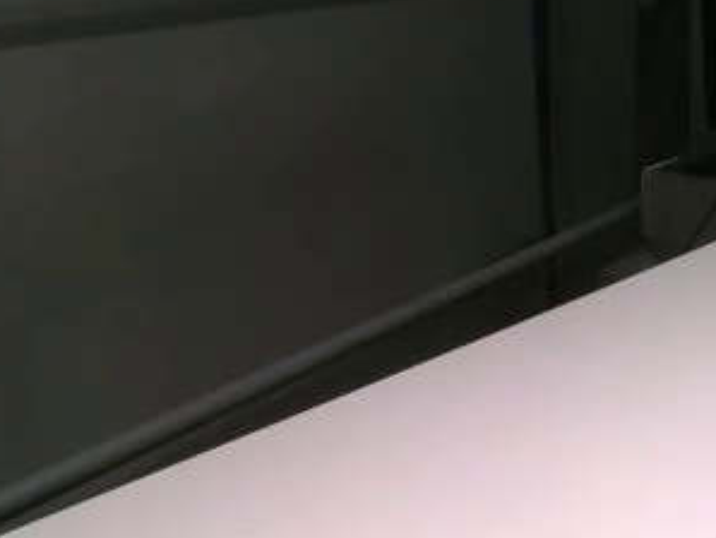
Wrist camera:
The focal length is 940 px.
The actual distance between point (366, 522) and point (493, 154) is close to 1076 mm.
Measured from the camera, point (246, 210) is 1078 mm away.
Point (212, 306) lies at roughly 1059 mm from the camera.
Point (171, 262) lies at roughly 1006 mm from the camera.
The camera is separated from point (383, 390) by 528 mm.
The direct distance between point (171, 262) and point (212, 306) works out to 80 mm.
